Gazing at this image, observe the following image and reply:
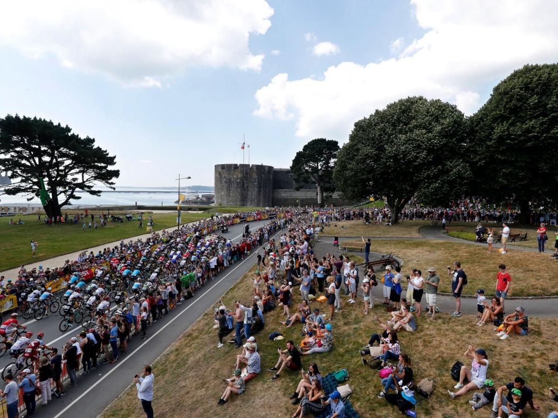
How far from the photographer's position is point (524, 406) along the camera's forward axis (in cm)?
588

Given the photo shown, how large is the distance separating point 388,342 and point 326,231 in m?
24.4

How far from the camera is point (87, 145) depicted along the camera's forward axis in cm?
4427

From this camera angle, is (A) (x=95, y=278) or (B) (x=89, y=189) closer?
(A) (x=95, y=278)

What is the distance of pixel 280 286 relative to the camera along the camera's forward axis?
1426cm

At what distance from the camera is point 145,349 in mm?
12441

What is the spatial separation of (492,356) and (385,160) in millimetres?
22980

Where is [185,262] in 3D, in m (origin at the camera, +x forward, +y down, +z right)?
(20.45, 3.54, -6.15)

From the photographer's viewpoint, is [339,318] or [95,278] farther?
[95,278]

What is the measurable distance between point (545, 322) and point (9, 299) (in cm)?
2218

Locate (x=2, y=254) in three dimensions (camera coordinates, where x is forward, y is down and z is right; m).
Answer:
(26.03, 3.77, -22.74)

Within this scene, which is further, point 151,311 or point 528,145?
point 528,145

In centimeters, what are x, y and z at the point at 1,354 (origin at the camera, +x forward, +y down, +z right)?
(1190, 551, -1044)

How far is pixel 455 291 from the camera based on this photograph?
9.91 metres

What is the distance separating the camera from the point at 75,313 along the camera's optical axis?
14678 mm

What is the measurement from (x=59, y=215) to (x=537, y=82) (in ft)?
188

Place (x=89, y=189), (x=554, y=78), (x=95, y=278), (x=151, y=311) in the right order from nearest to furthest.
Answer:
(x=151, y=311) < (x=95, y=278) < (x=554, y=78) < (x=89, y=189)

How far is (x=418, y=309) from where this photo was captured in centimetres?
1058

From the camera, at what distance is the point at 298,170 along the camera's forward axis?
223 feet

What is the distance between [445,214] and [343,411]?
29973mm

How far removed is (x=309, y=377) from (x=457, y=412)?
324 centimetres

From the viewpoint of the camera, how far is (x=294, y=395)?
762 cm

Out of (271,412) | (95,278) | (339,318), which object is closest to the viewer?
(271,412)
